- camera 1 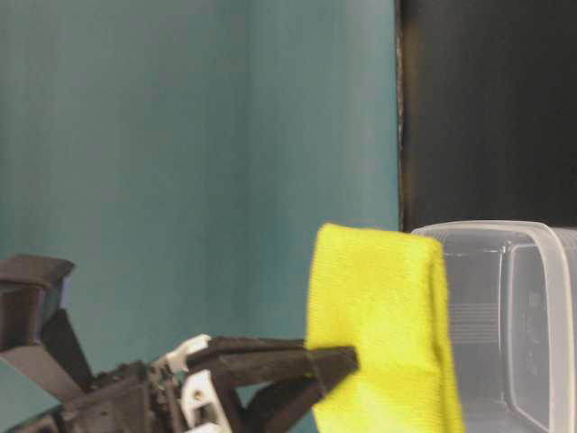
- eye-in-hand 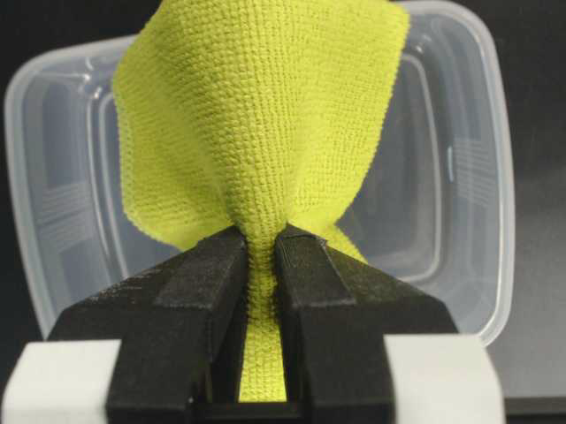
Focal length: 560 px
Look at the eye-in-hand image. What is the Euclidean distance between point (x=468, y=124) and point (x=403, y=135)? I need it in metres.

0.030

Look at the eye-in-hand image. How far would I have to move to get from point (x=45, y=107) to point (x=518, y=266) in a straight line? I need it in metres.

0.239

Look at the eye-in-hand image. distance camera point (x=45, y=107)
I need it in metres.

0.259

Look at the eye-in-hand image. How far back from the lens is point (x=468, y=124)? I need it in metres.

0.258

